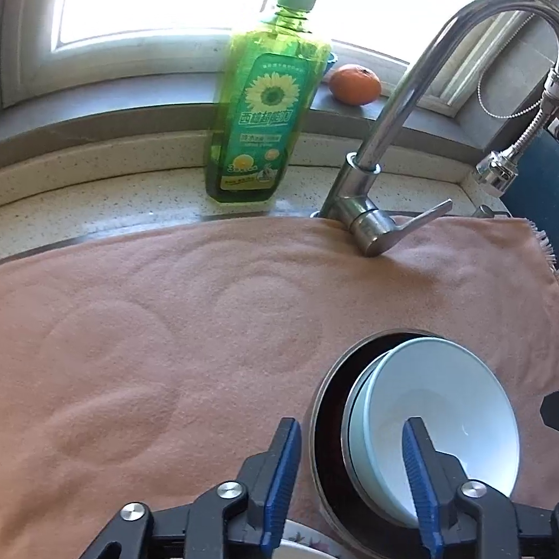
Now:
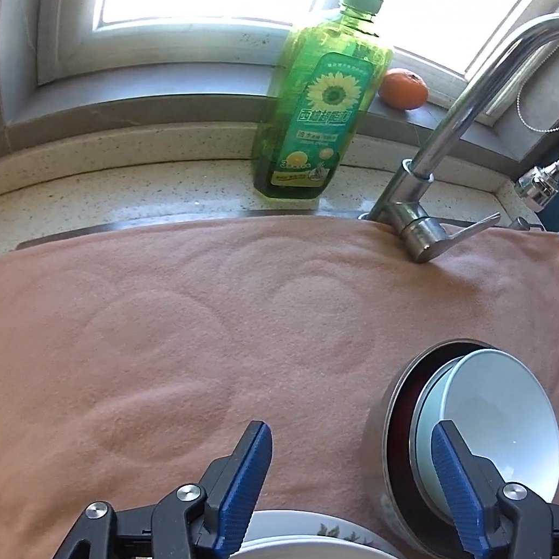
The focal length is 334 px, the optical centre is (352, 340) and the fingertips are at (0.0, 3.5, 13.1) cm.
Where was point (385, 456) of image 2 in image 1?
[313, 454]
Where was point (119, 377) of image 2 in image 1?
[74, 385]
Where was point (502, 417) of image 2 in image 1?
[451, 409]
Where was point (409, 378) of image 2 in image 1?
[340, 372]
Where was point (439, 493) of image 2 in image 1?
[380, 492]
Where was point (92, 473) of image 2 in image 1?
[53, 477]
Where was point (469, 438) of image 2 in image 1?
[433, 434]
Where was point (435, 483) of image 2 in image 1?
[376, 481]
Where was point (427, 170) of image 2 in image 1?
[372, 162]
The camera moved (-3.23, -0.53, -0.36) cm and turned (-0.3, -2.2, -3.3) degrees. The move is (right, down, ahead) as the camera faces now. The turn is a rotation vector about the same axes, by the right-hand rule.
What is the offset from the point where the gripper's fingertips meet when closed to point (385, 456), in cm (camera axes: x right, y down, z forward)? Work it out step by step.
In image 1: (313, 454)
Lens distortion: small
Corrected for the turn = (313, 454) rotated by (0.3, 2.2, 3.3) degrees = (320, 450)
Parallax in x = 320 - 385 = -65 px
Pixels from centre = 320 - 352 = -32 px
Depth = (focal length * move right - pixels from centre * move ahead) / parallax = (334 * (-3.23) - (-32) * (-0.36)) / (-65) = (-1078.82 - 11.52) / (-65) = -1090.34 / (-65) = 16.8 cm
Right of the camera: about 1.8 cm
Down from the camera: about 6.1 cm
Offset = (right, down, depth) - fingertips = (1.8, 6.1, 16.8) - (0.0, 3.5, 13.1) = (1.8, 2.6, 3.7) cm
Between the fingers? no
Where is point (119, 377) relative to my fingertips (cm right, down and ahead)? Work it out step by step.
In image 1: (74, 385)
Lens distortion: too large to triangulate
Depth: about 17.8 cm
Right of the camera: about -15.2 cm
Down from the camera: about 2.4 cm
Offset = (right, down, depth) - fingertips = (-15.2, 2.4, 17.8) - (0.0, 3.5, 13.1) = (-15.2, -1.1, 4.7) cm
Between the fingers? no
